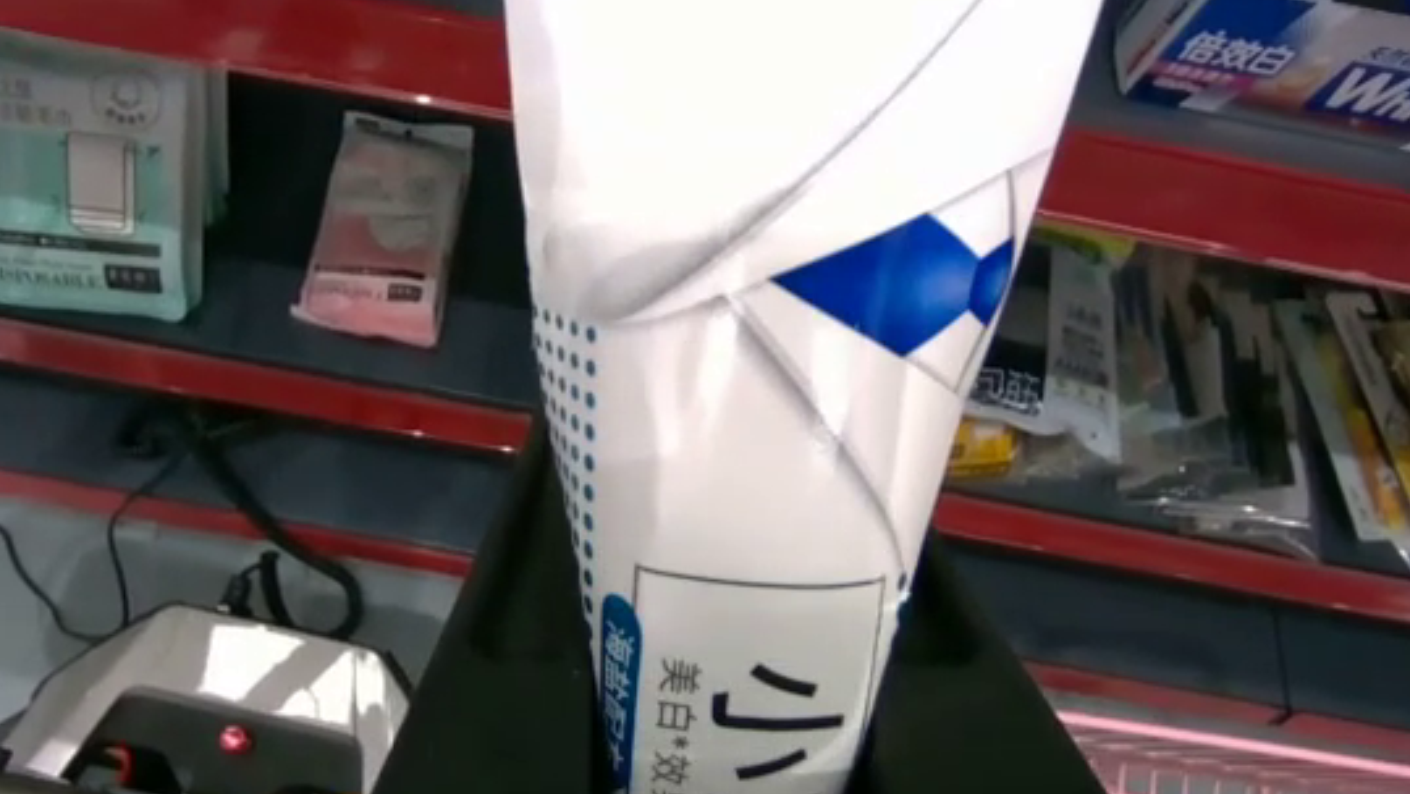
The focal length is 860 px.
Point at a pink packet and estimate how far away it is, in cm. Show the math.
Position in the image: (376, 281)
Edges: (324, 213), (455, 239)
Size in pixels = sqrt((455 - 324)**2 + (239 - 213)**2) = 134 px
Physical size ~ 11.7 cm
Distance = focal length * physical size / size in pixels = 860 * 11.7 / 134 = 75.1 cm
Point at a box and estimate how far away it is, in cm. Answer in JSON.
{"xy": [1314, 40], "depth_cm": 30.0}
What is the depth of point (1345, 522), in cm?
73.0
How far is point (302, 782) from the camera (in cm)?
87.6
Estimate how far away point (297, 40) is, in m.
0.33
